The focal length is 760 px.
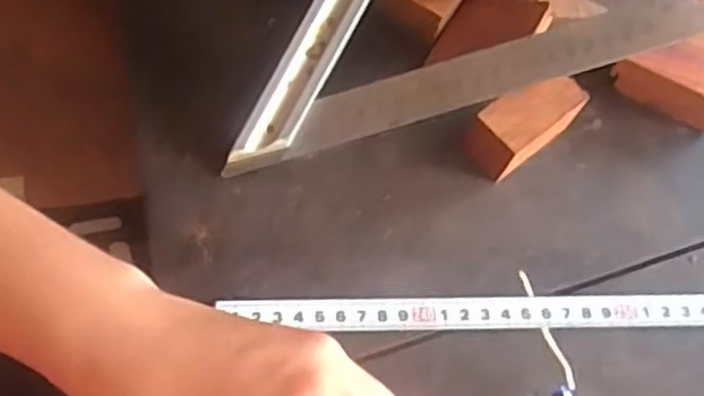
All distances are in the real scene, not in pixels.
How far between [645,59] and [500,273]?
0.468ft

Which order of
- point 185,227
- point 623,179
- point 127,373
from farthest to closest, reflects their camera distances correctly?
point 623,179, point 185,227, point 127,373

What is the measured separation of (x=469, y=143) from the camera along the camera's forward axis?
398 millimetres

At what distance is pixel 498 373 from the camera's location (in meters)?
0.367

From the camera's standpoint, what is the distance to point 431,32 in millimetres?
419

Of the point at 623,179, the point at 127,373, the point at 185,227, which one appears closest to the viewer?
the point at 127,373

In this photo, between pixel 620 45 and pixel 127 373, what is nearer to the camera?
pixel 127 373

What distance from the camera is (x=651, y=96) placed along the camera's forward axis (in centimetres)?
42.5

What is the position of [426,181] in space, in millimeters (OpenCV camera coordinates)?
(38, -10, 400)

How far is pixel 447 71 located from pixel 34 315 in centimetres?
22.6

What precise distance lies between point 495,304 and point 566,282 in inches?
1.54

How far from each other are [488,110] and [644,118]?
0.366 ft

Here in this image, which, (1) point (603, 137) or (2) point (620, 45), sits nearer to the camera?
(2) point (620, 45)

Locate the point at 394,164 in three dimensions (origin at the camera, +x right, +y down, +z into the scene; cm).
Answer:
(2.2, -1.9, 40.2)

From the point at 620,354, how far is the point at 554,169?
0.098 metres

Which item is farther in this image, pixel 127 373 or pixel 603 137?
pixel 603 137

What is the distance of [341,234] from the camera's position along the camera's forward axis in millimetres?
377

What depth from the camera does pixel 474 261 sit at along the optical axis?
385 mm

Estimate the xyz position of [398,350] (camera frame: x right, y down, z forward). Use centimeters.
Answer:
(2.1, 7.0, 36.4)

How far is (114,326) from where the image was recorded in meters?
0.280

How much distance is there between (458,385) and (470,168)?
111 millimetres

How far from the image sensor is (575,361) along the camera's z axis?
1.232 feet

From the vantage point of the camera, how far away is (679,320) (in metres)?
0.390
